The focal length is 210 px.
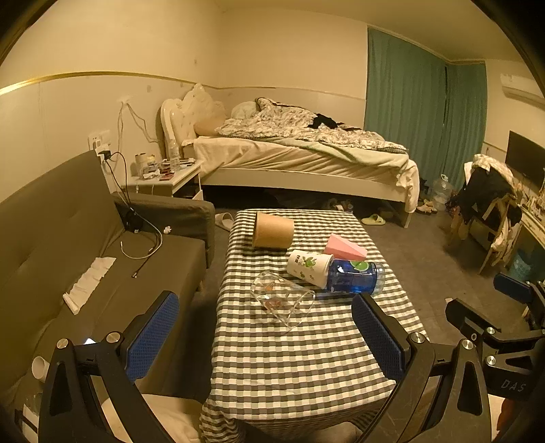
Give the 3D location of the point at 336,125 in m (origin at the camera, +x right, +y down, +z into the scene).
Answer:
(0.759, -1.147, 1.924)

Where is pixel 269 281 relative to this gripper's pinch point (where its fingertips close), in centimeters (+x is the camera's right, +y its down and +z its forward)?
(1.1, 6.2, 29.0)

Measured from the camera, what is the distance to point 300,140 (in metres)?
1.447

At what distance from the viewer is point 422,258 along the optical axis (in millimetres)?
1271

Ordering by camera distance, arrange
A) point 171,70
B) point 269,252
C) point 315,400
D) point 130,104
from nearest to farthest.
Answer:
point 315,400 < point 269,252 < point 130,104 < point 171,70

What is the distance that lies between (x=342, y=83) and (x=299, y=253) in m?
2.936

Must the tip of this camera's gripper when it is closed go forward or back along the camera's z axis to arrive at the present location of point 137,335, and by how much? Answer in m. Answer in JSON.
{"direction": "back", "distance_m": 0.064}

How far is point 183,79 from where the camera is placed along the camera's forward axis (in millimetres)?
1474

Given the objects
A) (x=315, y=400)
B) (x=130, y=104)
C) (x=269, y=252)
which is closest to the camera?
(x=315, y=400)

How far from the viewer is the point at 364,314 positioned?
9.4 cm

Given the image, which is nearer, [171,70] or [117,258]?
[117,258]

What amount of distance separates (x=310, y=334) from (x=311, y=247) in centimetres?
24.4

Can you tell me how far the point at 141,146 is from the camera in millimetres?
1168

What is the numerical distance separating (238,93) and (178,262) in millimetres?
2663

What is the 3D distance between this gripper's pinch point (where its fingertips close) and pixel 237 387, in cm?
21.6

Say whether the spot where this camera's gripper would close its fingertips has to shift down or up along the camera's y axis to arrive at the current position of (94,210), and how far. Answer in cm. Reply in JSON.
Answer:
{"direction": "up", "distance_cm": 13.8}

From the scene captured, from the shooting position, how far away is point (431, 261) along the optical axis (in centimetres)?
123.6

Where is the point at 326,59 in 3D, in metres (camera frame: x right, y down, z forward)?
(0.846, -2.380, 2.026)

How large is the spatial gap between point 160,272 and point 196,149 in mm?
1116

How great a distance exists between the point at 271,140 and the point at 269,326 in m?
1.414

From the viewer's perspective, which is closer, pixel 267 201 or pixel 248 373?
pixel 248 373

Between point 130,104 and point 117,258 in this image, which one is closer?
point 117,258

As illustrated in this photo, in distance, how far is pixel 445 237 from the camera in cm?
152.9

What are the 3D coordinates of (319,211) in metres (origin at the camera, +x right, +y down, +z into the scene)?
(0.186, -0.075, 0.689)

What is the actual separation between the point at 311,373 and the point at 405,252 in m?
1.476

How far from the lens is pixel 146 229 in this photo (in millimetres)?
912

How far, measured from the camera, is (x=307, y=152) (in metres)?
1.420
